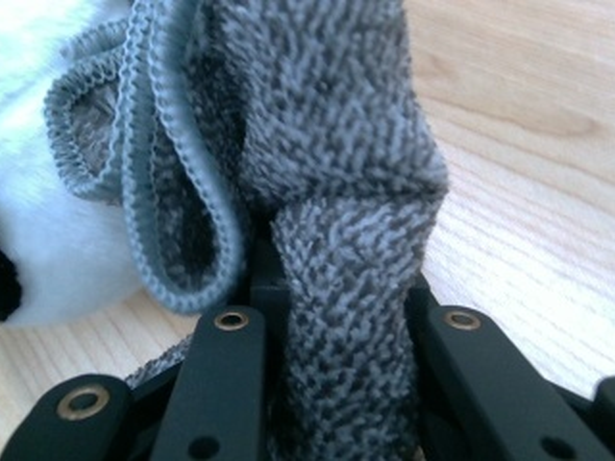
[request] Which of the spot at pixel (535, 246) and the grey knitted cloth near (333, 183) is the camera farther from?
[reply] I'd go with the spot at pixel (535, 246).
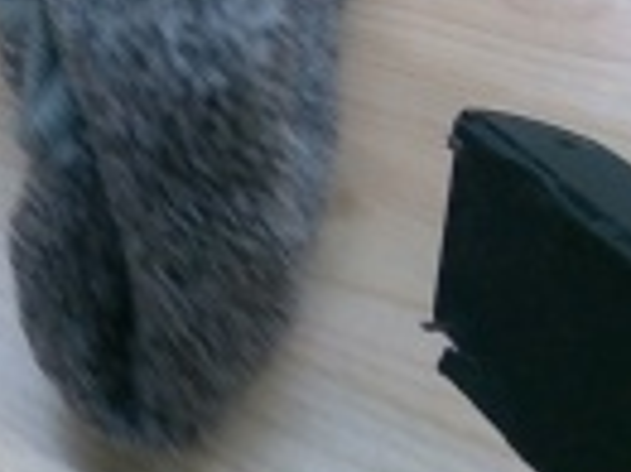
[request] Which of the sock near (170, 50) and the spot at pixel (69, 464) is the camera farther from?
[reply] I'd go with the spot at pixel (69, 464).
